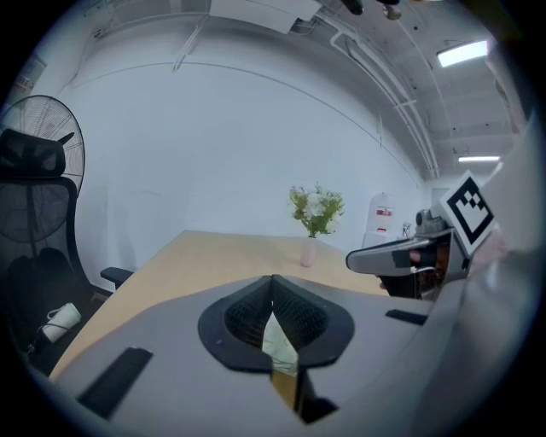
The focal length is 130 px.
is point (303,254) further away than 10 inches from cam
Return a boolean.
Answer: True
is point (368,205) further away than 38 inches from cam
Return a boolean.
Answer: True
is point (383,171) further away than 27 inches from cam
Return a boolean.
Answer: True
